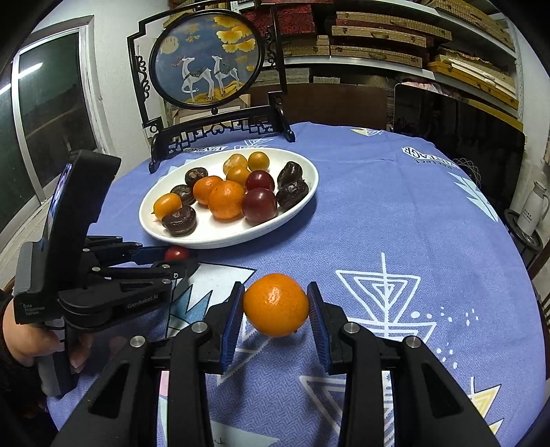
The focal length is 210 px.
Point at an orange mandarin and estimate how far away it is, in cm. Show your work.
Position in the image: (275, 304)
Edges: (250, 323), (302, 288)
Size in pixels = sqrt((302 - 250)^2 + (323 - 288)^2) = 63 px
Physical size: about 3.3 cm
Distance = focal length * physical size / size in pixels = 210 * 3.3 / 63 = 11.0 cm
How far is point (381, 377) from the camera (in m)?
0.048
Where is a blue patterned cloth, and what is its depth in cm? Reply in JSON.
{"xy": [395, 213], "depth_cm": 24.4}
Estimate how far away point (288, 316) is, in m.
0.101
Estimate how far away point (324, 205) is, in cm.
27.3
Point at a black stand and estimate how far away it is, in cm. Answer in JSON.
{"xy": [206, 69], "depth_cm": 40.1}
